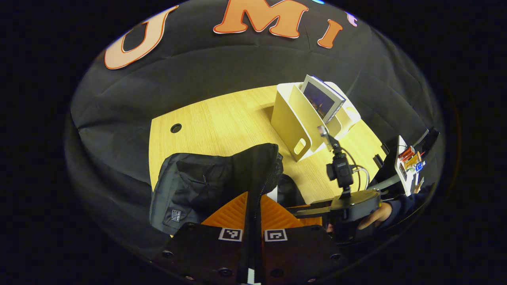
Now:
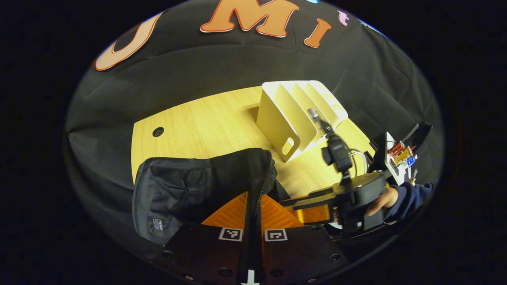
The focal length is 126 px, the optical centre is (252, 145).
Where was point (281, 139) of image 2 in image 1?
[294, 139]
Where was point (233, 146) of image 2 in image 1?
[247, 144]
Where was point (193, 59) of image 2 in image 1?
[208, 60]
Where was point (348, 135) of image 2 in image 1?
[360, 139]
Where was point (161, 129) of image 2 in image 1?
[179, 125]
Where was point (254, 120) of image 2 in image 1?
[268, 119]
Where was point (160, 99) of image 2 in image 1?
[177, 97]
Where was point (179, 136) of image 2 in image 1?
[196, 132]
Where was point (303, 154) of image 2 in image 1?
[314, 154]
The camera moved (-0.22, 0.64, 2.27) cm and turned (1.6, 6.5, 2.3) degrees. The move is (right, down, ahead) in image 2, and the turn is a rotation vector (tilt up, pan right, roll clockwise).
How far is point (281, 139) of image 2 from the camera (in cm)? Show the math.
Match in image 1: (294, 139)
Lens distortion: small
Corrected for the turn = (294, 139) rotated by (-1.6, -6.5, -2.3) degrees = (278, 141)
Disparity in x = 278 − 281 = -3 px, too small to triangulate
Depth by eye ≈ 38.7 cm
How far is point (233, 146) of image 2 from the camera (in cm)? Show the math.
Match in image 1: (247, 144)
Lens distortion: small
Corrected for the turn = (247, 144) rotated by (-1.6, -6.5, -2.3) degrees = (233, 148)
Disparity in y = 148 − 146 = 2 px, too small to triangulate
Depth by eye ≈ 43.1 cm
